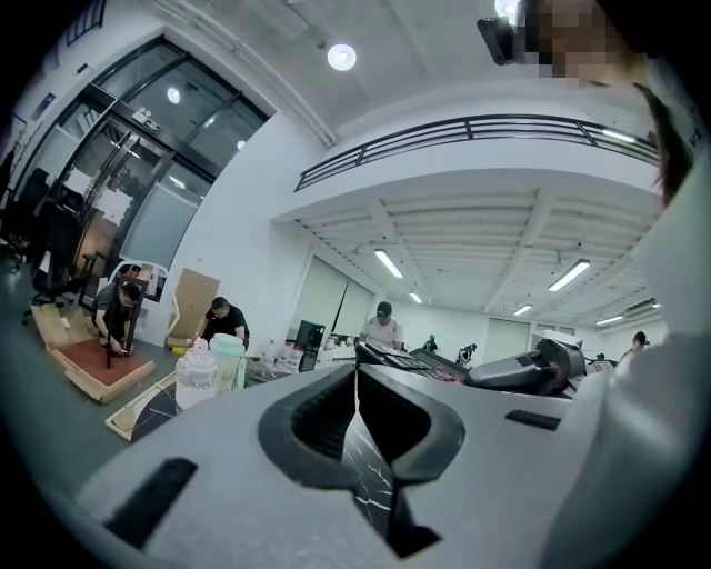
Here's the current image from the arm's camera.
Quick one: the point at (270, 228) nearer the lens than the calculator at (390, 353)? No.
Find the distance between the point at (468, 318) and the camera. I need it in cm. 465.5 cm.
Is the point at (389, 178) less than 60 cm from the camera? No.
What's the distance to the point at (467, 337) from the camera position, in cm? 449.5 cm.
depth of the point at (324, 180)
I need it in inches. 86.8 in.
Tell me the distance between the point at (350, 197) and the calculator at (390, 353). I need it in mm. 2058 mm.
